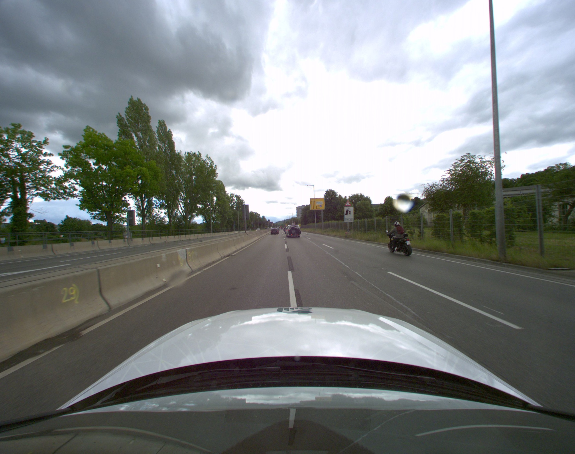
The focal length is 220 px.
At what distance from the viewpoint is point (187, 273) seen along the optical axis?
284 inches

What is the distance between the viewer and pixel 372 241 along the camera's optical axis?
18.2 m

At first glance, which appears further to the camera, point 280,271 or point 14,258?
point 14,258

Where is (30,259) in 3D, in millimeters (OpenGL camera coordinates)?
(-15431, -1978, -12741)

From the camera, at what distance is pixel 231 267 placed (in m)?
8.39

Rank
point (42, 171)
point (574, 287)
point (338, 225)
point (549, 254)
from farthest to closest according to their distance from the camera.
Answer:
point (338, 225), point (42, 171), point (549, 254), point (574, 287)

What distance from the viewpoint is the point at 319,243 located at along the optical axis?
63.0 ft

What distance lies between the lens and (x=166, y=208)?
37.1 m

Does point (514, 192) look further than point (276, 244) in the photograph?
Yes

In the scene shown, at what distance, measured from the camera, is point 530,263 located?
22.1 feet

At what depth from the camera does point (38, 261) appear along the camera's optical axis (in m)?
12.0

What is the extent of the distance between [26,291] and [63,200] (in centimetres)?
2859

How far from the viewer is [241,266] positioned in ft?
28.0

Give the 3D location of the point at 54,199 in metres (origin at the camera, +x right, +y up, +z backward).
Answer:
(-24.14, 2.64, -21.92)

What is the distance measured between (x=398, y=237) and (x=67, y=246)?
73.0 ft

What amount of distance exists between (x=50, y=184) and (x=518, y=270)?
31.0m

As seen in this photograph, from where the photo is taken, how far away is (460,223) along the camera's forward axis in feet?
41.3

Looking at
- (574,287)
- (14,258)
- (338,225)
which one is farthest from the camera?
(338,225)

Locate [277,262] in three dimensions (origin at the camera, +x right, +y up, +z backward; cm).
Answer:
(-59, -156, -931)

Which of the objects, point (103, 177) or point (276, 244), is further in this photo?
point (103, 177)

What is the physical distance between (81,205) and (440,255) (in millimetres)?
35641

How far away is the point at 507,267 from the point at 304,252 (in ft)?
28.0

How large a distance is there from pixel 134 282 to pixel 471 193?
42.8 m
